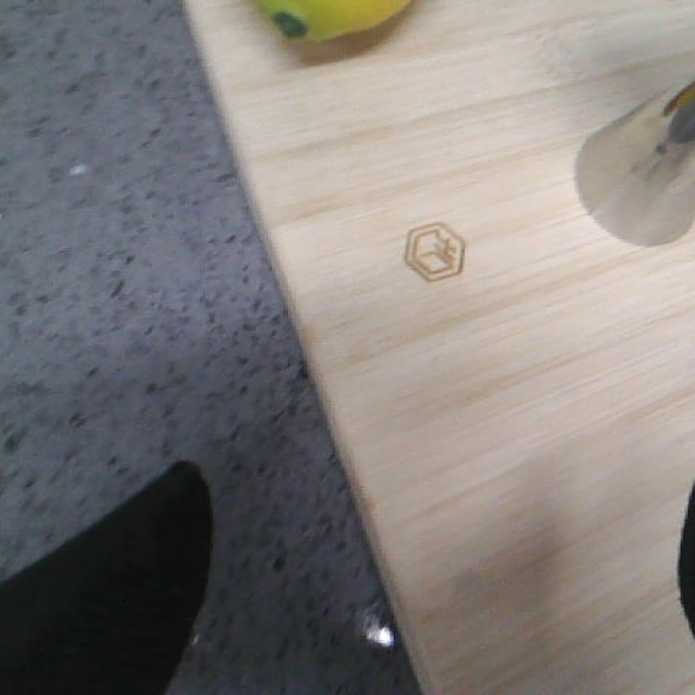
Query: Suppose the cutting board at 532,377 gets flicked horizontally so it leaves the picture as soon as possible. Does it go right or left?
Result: Right
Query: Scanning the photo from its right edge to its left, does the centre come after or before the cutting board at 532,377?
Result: After
